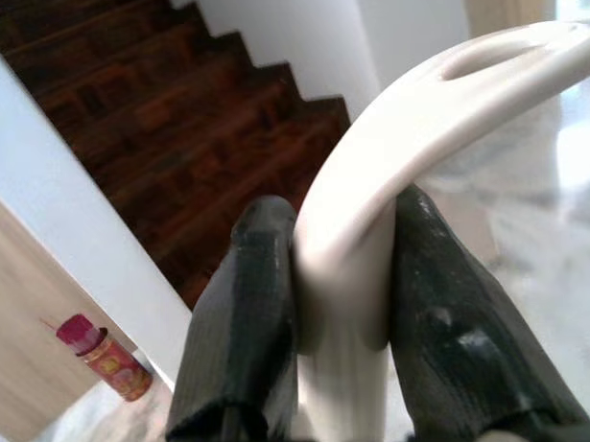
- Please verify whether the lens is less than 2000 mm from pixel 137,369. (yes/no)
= yes
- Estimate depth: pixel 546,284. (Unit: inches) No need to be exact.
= 36
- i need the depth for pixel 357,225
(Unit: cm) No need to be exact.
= 6
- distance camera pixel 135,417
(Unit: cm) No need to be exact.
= 110
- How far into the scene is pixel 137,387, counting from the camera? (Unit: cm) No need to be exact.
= 114
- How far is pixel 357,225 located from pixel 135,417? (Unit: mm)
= 1270
